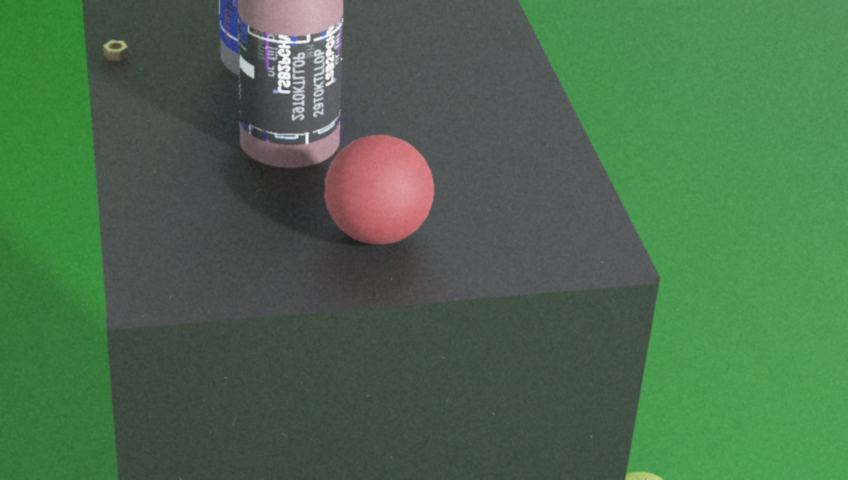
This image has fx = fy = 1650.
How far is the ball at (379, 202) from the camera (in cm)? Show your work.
Physical size: about 5.5 cm
Edges: (379, 135), (379, 243)
Size in the image = 243 - 135 = 108 px
Depth = focal length * physical size / size in the image = 1650 * 5.5 / 108 = 84.0 cm
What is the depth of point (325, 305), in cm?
82.1
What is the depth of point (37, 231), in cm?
207.8
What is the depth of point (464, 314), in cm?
83.7
